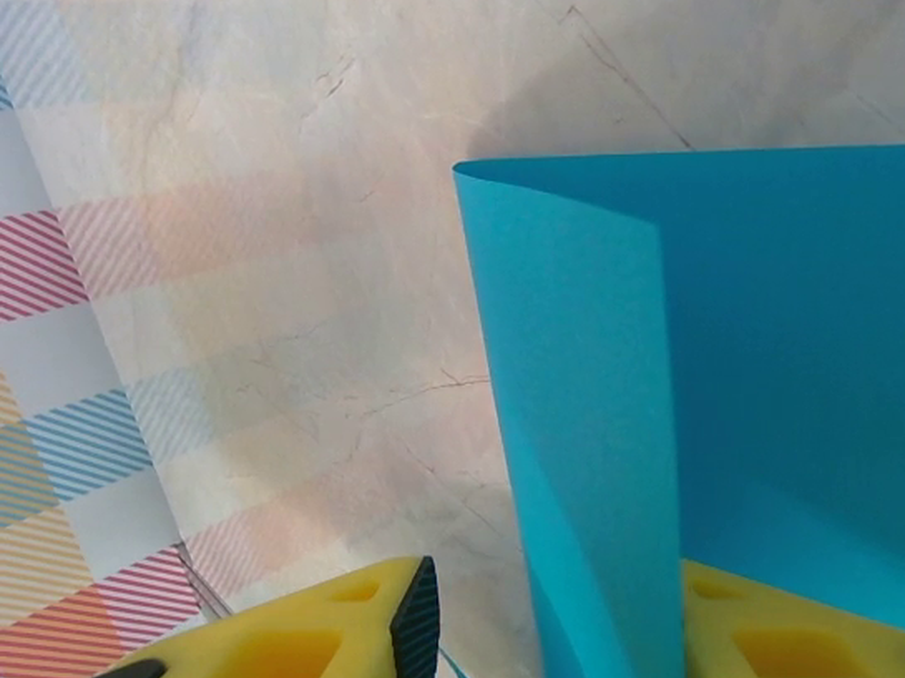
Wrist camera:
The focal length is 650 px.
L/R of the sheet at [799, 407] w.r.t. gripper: right
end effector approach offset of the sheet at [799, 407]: 1 cm
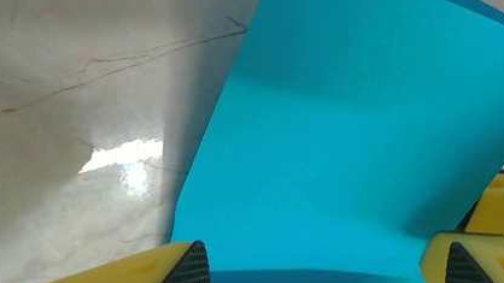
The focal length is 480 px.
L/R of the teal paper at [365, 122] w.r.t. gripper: right
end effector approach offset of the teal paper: 4 cm
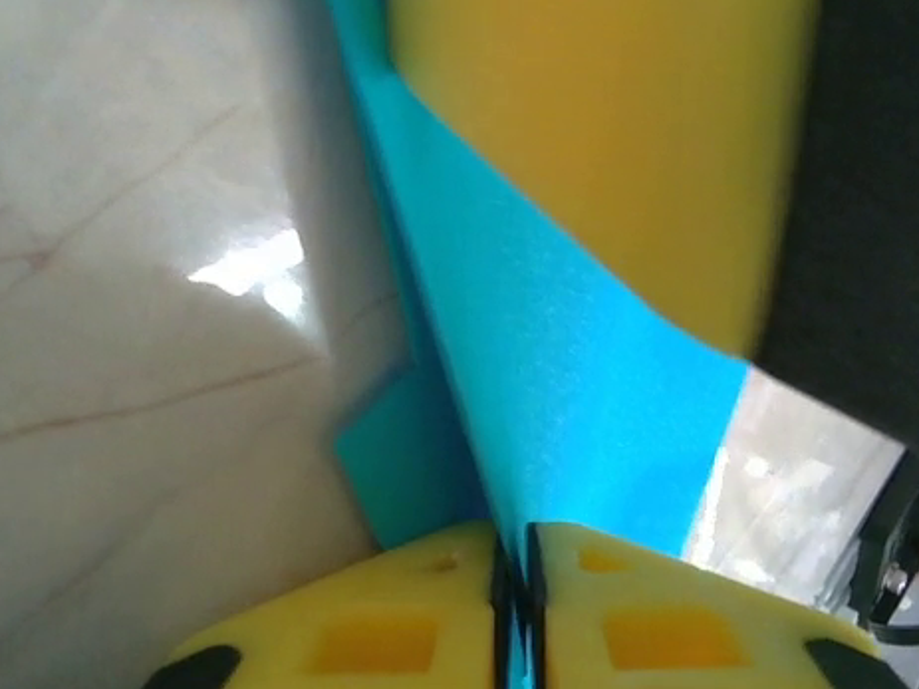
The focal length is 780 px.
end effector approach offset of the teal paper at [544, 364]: 1 cm
